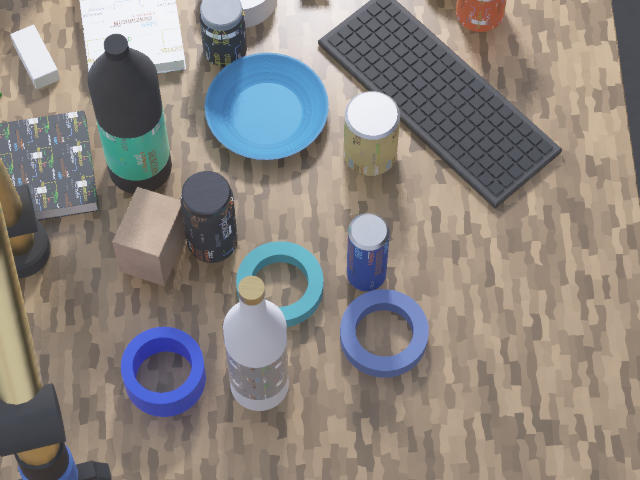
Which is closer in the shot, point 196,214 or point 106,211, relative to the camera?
point 196,214

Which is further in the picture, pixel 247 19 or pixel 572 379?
pixel 247 19

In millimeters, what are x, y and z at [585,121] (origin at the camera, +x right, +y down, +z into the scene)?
(371, -166, 2365)

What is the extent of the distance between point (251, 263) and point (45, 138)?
343mm

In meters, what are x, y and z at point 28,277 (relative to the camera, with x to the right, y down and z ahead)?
(-0.390, 0.050, 2.259)

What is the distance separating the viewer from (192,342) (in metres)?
2.166

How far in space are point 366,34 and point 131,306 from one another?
1.713ft

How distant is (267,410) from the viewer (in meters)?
2.177

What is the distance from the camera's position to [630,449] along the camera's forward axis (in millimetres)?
2154

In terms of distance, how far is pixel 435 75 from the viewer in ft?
7.801

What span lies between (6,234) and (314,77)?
724 mm

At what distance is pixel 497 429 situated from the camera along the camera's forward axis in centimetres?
216.6

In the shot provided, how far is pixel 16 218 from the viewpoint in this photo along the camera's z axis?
213.1cm

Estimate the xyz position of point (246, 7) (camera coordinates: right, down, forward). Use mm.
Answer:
(-104, -329, 2390)

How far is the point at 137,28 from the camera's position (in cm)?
240.1

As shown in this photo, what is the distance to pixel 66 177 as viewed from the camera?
2295mm

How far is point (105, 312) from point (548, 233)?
0.605 m

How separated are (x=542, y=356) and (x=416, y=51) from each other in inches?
19.04

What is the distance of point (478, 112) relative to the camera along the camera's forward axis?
2355mm

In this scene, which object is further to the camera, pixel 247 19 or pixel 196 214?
pixel 247 19

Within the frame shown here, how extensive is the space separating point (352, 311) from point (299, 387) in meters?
0.121
